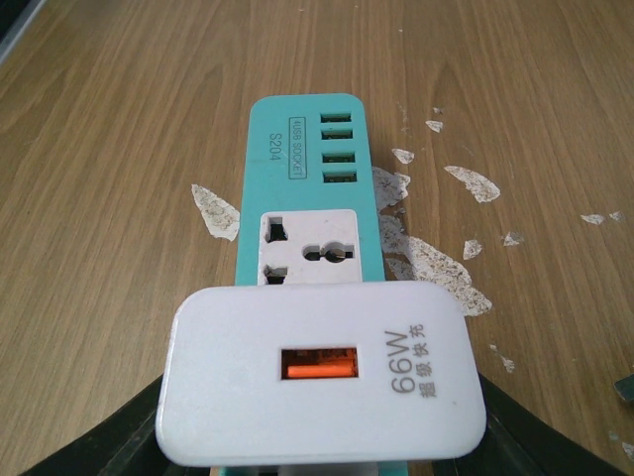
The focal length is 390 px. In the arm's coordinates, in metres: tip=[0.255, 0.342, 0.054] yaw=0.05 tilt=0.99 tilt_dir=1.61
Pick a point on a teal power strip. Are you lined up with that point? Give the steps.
Teal power strip: at (309, 163)
Going straight down, the gripper lands at: (320, 372)
Gap right in the image ~ -0.003 m
Gap up in the image ~ 0.080 m
Image right, in the arm's axes = (cos(yaw), sin(yaw)) = (cos(0.05), sin(0.05)) = (0.999, 0.050)
Image up, in the arm's axes = (-sin(yaw), cos(yaw)) = (-0.050, 0.999)
Move = gap right * image right + gap up * image up = -0.003 * (0.999, 0.050) + 0.080 * (-0.050, 0.999) = (-0.007, 0.080) m
Goal = tip + move = (0.255, 0.342) + (-0.007, 0.080) = (0.248, 0.422) m
Length of the move = sqrt((-0.007)**2 + 0.080**2) = 0.080 m
Lined up (within 0.02 m)? 0.080 >= 0.02, so no
